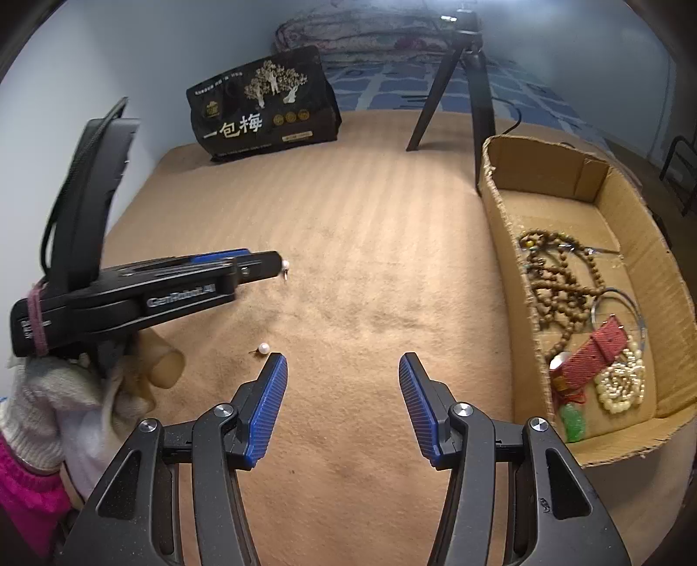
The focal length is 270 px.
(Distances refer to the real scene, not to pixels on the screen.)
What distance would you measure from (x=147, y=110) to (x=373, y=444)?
757mm

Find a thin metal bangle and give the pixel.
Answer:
[618, 304]

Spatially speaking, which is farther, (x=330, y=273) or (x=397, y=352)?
(x=330, y=273)

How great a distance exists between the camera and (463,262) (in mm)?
199

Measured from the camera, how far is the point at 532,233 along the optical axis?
0.593 feet

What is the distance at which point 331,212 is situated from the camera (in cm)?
26.1

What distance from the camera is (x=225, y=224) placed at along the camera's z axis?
292 millimetres

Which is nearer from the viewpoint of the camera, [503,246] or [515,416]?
[515,416]

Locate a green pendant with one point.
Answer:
[572,420]

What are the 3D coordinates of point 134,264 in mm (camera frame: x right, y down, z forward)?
(-146, -18, 146)

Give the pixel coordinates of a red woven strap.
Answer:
(592, 353)

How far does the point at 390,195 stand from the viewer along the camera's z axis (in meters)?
0.26

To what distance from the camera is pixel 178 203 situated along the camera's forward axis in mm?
357

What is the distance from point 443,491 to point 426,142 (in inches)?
14.74

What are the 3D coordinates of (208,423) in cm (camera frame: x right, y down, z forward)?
(-4.0, 4.0, 6.6)

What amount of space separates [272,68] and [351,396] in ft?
1.33

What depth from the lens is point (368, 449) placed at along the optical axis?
143 mm

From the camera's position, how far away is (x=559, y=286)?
0.16 meters

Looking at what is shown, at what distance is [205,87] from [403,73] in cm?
58.1

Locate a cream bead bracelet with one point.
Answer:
(620, 383)

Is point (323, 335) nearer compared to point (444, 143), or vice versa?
point (323, 335)
